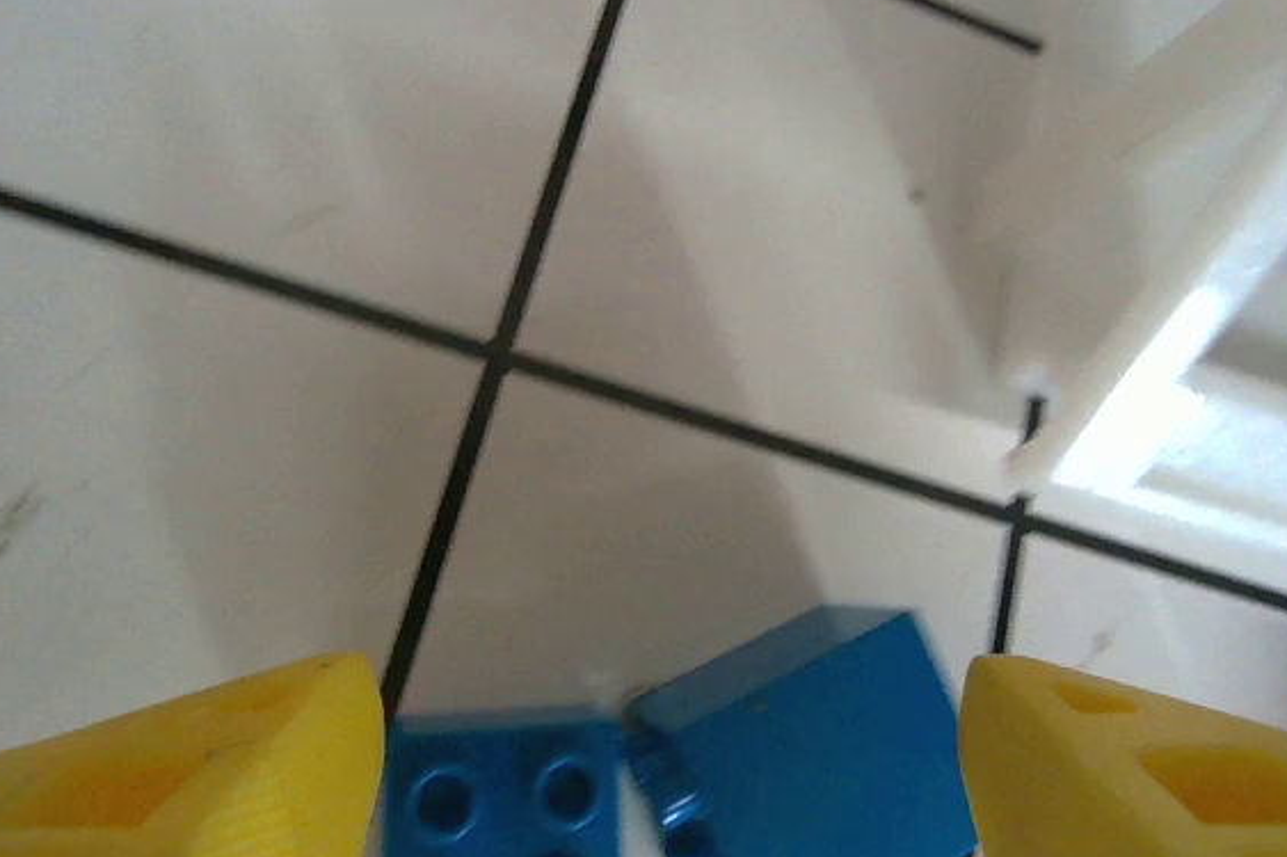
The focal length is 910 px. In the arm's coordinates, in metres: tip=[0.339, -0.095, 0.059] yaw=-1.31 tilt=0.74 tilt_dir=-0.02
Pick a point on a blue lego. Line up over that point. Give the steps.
Blue lego: at (798, 775)
Going straight down, the gripper lands at: (580, 663)
Gap right in the image ~ 0.024 m
Gap up in the image ~ -0.013 m
Image right, in the arm's axes = (cos(yaw), sin(yaw)) = (cos(-1.31), sin(-1.31)) = (0.258, -0.966)
Image up, in the arm's axes = (-sin(yaw), cos(yaw)) = (0.966, 0.258)
Move = gap right * image right + gap up * image up = 0.024 * (0.258, -0.966) + (-0.013) * (0.966, 0.258) = (-0.006, -0.027) m
Target = tip + move = (0.339, -0.095) + (-0.006, -0.027) = (0.333, -0.122) m
Distance to move = sqrt((-0.006)**2 + (-0.027)**2) = 0.028 m
Lined up already (within 0.02 m)? 0.028 >= 0.02, so no
